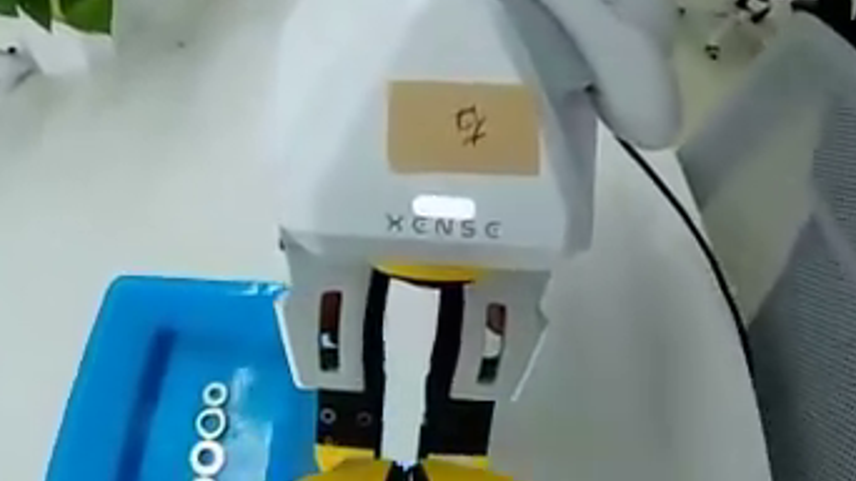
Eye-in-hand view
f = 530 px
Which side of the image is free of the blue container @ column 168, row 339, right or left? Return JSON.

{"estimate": "right"}

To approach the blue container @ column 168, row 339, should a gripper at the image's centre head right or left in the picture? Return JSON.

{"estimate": "left"}

